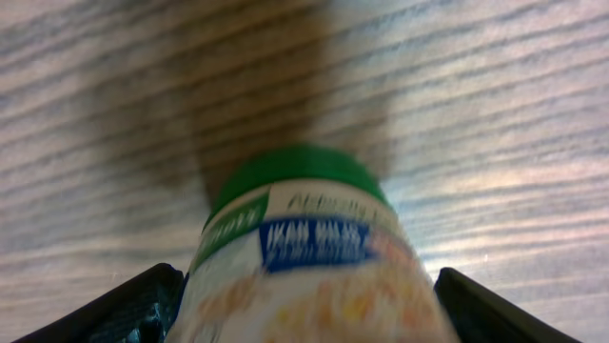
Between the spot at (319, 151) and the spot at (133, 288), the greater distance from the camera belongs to the spot at (319, 151).
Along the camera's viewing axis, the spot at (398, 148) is 0.11 m out.
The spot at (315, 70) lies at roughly 0.09 m from the camera.
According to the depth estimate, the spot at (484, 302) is 0.07 m from the camera.
